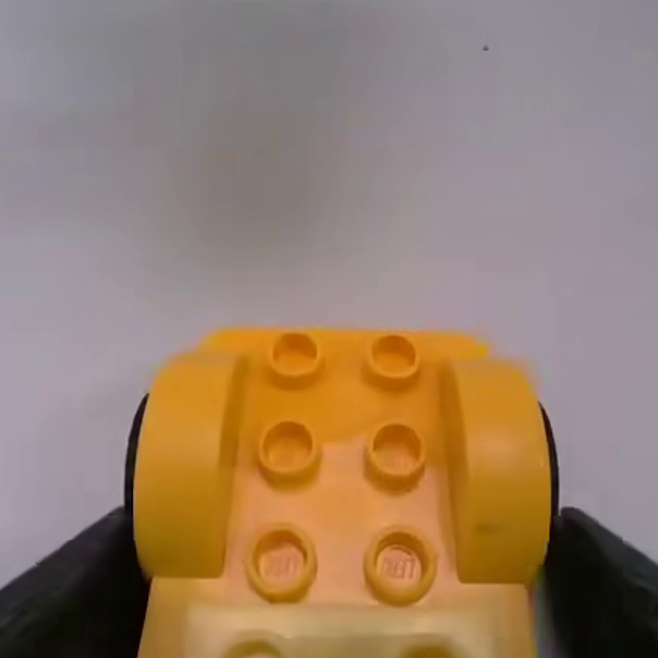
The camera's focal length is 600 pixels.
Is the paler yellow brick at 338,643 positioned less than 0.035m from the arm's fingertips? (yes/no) yes
